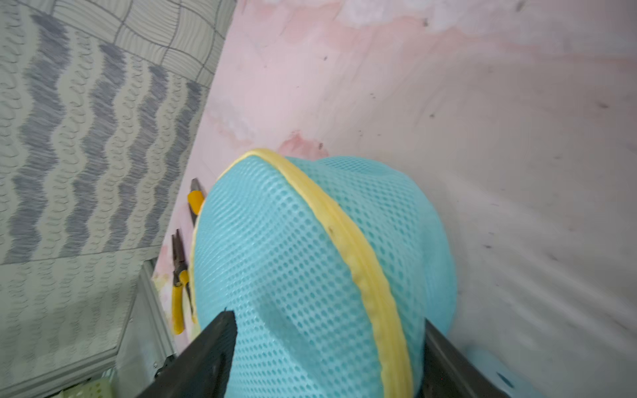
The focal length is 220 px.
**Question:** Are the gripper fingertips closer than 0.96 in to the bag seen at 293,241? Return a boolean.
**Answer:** false

